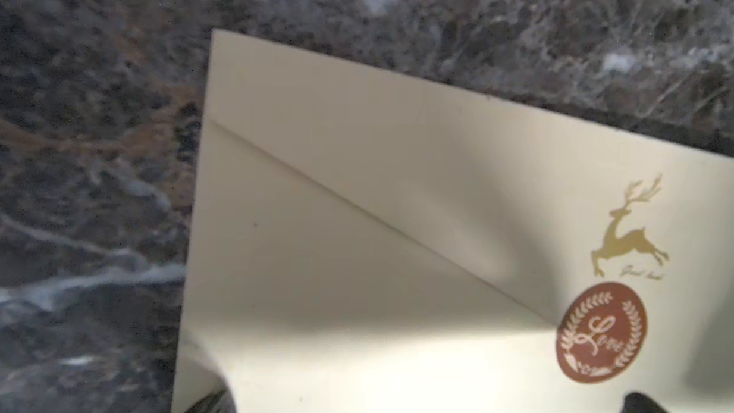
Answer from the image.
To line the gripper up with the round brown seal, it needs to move five centimetres to the right.
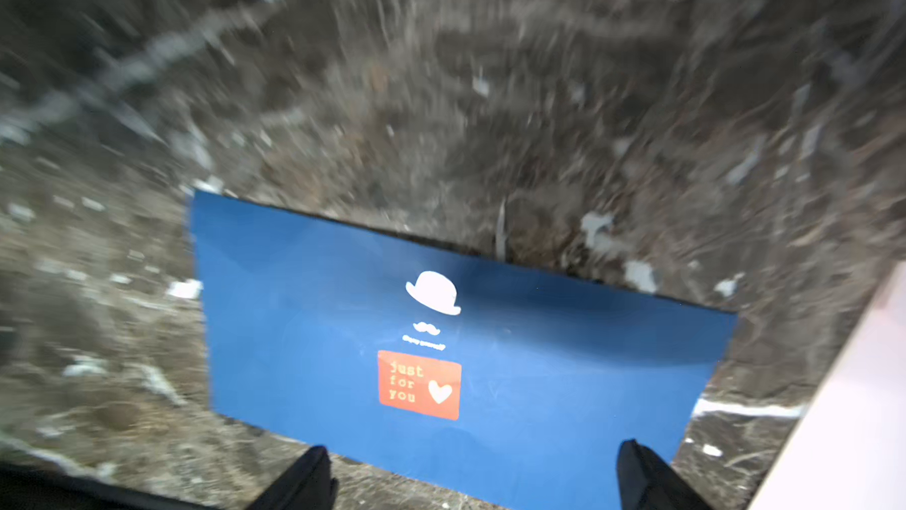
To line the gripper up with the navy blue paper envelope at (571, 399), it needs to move four centimetres to the right.
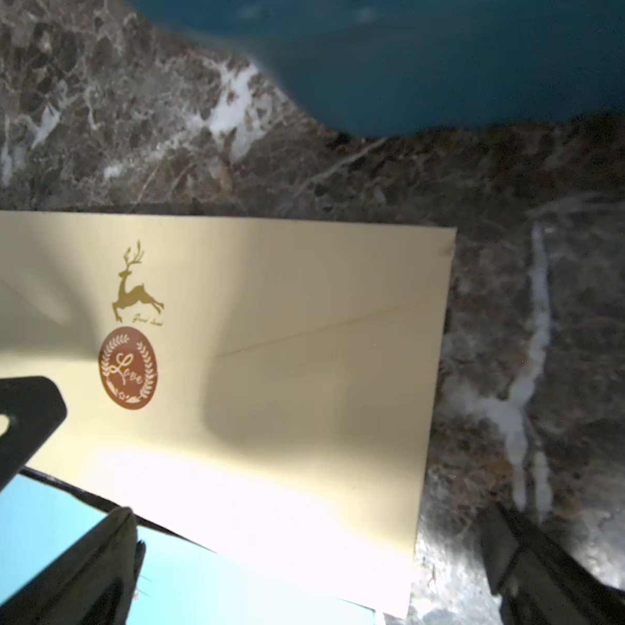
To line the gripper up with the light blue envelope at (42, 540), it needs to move thirteen centimetres to the left.
